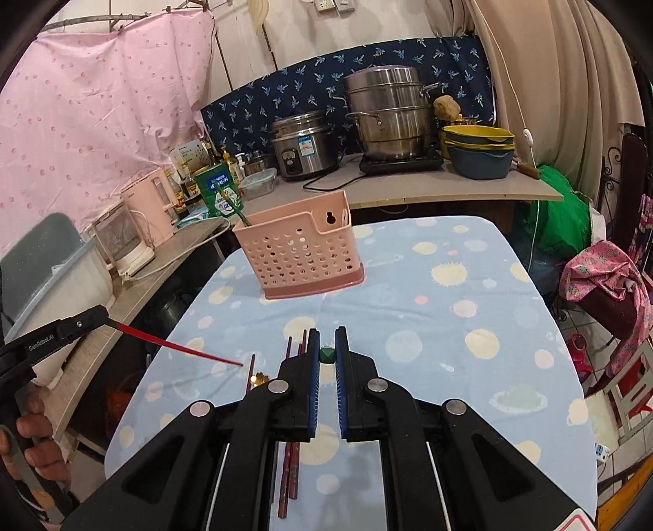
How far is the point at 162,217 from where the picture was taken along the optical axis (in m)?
0.730

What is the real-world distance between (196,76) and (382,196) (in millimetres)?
1214

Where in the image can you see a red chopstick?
[176,346]

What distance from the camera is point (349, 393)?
0.073 metres

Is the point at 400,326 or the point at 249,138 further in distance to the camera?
the point at 249,138

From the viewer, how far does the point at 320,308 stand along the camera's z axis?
39.9 cm

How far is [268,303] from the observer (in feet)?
1.477

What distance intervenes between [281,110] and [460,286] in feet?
3.710

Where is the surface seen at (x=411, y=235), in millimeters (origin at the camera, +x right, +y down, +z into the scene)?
(174, -81, 505)

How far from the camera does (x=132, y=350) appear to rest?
2.145ft

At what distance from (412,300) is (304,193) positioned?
22.92 inches

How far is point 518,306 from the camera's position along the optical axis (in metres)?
0.286

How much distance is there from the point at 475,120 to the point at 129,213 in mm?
1265

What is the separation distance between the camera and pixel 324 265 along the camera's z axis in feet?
1.352

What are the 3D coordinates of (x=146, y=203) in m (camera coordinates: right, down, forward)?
(-0.610, -0.239, 0.663)

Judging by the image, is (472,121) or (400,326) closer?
(400,326)

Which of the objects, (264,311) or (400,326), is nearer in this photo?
(400,326)

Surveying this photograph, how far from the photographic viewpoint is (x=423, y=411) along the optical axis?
65 millimetres
